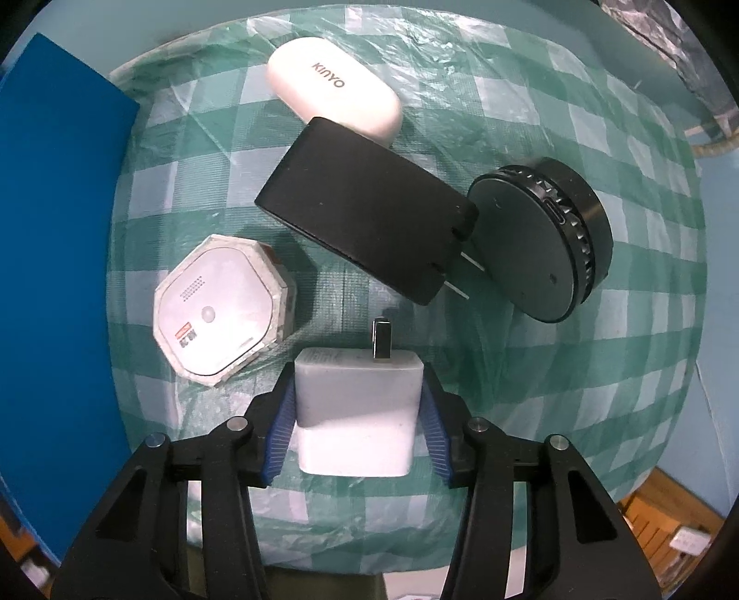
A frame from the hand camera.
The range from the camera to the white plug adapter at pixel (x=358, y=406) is 0.10 m.
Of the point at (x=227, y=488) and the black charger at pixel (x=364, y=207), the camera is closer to the point at (x=227, y=488).
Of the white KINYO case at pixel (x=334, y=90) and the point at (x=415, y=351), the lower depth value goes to the white KINYO case at pixel (x=334, y=90).
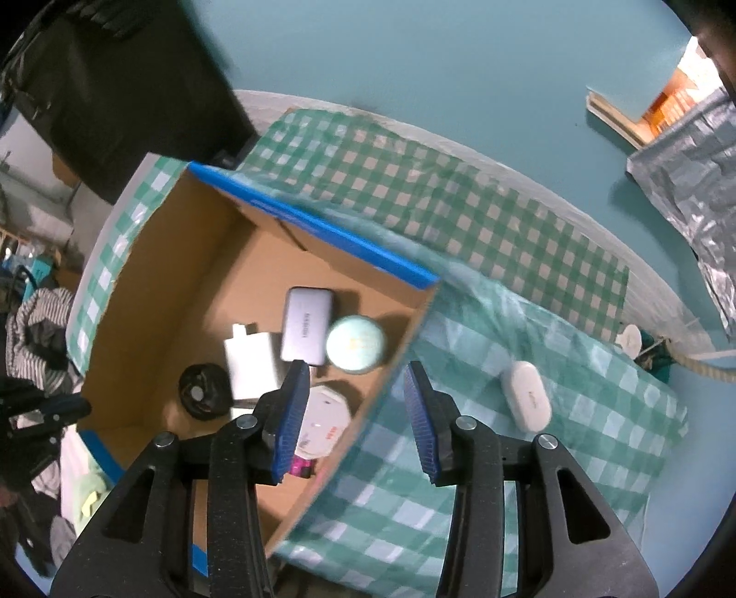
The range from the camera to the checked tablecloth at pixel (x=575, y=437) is 0.22 m.
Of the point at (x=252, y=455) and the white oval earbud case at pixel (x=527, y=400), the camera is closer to the point at (x=252, y=455).
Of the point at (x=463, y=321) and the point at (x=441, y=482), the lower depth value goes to the point at (x=441, y=482).
